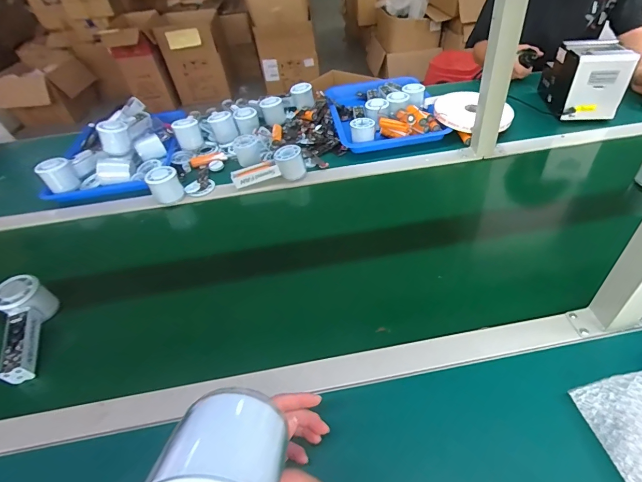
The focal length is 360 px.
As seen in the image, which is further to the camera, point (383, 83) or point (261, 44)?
point (261, 44)

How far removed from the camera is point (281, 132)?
90.2cm

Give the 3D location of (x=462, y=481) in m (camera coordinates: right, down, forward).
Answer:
(0.154, 0.260, 0.379)

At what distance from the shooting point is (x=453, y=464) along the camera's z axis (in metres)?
0.390

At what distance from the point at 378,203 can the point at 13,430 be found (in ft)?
2.925

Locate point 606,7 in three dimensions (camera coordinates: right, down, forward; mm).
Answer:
(853, -697, 997)

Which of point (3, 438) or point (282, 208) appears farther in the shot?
point (282, 208)

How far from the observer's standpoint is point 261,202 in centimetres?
80.5

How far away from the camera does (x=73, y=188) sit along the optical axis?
840mm

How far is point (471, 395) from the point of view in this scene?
420 mm

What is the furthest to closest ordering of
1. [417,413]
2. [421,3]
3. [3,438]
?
[421,3] → [3,438] → [417,413]

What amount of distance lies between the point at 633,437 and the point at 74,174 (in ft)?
3.337

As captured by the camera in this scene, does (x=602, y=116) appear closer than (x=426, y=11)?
Yes

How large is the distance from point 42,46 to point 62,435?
8.538 ft

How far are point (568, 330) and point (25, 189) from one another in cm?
99.1

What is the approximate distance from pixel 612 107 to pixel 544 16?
19.88 inches

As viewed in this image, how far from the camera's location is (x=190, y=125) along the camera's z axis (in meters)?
0.876

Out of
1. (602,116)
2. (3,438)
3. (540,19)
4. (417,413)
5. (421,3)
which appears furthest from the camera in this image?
(421,3)

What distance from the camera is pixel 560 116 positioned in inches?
31.53

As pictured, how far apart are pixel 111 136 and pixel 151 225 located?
0.706 feet

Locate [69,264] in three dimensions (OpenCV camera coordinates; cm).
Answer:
(-54.3, 5.2, 86.6)

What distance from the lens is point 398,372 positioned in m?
0.448

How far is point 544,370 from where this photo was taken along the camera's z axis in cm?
41.3
